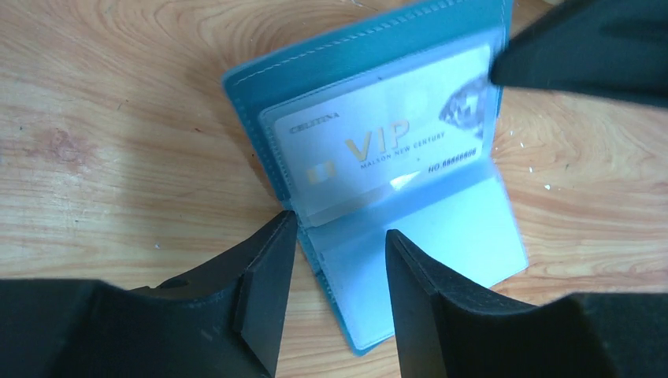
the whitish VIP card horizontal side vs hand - Right.
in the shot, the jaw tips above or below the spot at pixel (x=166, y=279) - Above.
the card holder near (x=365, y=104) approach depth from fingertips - 21 millimetres.
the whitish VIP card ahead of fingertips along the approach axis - 18 millimetres.
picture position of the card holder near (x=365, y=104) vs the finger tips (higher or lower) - Higher.
